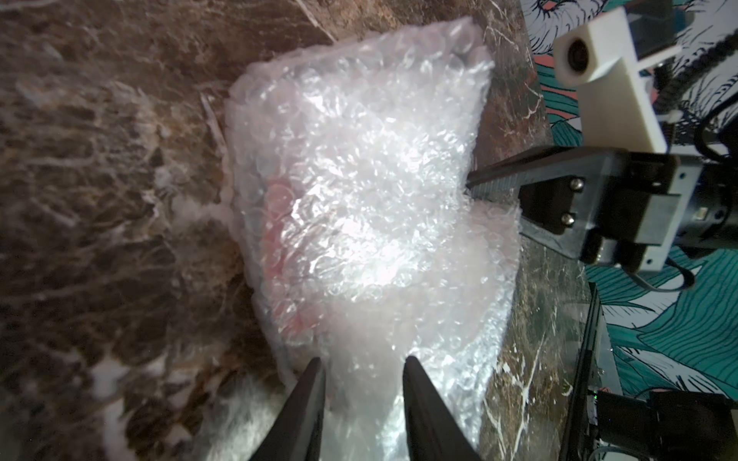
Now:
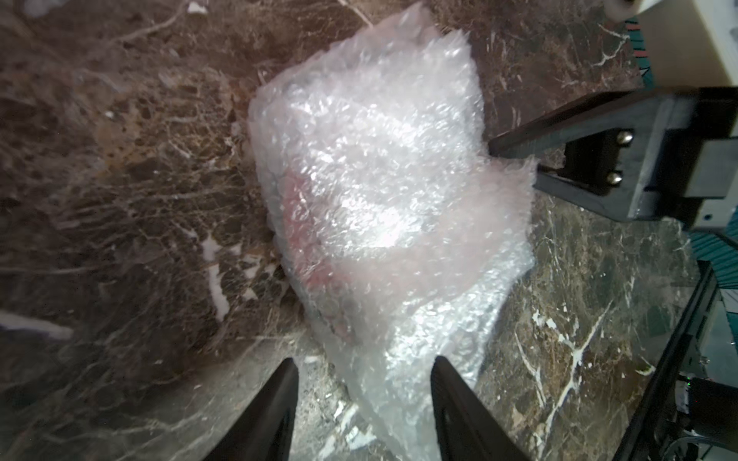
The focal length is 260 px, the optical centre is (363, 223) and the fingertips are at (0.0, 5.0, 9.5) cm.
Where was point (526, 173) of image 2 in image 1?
[512, 220]
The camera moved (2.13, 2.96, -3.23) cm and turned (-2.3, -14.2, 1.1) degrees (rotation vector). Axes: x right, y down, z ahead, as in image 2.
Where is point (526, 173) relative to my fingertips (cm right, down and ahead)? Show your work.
Same point in image 1: (512, 220)
Lens distortion: small
Without the rotation = (512, 220) rotated by (2.3, 14.2, -1.1) degrees = (614, 204)
Parallax in x = 614 - 526 = 88 px
Pixels from centre = 614 - 363 = 251 px
Depth = (focal length * move right - pixels from centre * move ahead) / parallax = (260 * 2.13 - 251 * (-3.23)) / 88 = (553.8 - (-810.73)) / 88 = 1364.53 / 88 = 15.5 cm
Right of the camera ~ 9.8 cm
Down from the camera ~ -2.8 cm
Offset = (right, down, depth) - fingertips = (9.8, -2.8, 15.5) - (0.0, 5.0, 9.5) = (9.8, -7.8, 6.0) cm
Between the fingers? no
